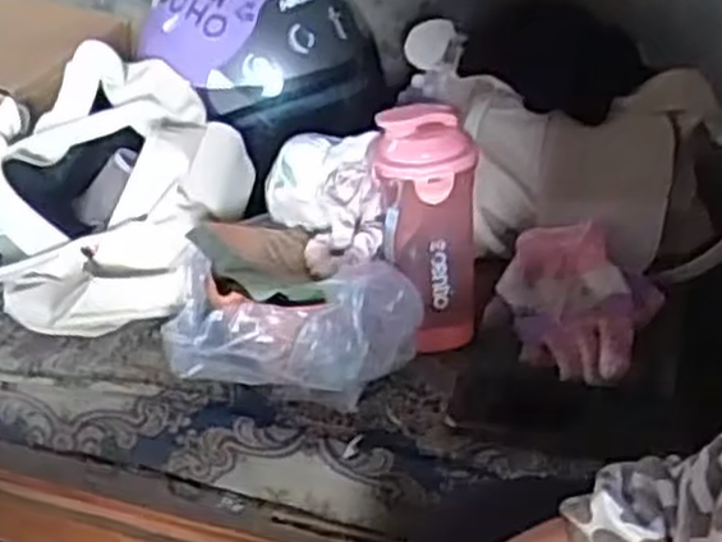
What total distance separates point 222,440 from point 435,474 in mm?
161

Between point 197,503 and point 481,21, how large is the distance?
19.78 inches

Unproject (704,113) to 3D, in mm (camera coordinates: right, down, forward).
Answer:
(278, -127, 802)

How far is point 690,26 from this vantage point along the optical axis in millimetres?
926

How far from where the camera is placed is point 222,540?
69.0 centimetres

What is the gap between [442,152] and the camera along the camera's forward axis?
2.334 ft

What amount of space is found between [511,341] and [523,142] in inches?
7.09

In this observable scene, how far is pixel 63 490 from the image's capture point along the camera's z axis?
0.710m

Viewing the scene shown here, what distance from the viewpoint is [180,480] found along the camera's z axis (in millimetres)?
710

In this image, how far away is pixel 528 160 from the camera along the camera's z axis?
2.735 ft

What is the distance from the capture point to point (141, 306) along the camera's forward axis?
762 millimetres

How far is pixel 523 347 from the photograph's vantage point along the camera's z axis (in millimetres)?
761

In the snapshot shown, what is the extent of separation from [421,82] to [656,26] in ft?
0.738

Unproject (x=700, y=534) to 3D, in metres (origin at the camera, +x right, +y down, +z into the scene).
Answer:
(0.121, 0.095, 0.344)

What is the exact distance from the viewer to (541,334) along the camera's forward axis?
0.755 m

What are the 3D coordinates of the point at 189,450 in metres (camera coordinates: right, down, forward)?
(-0.132, 0.138, 0.706)
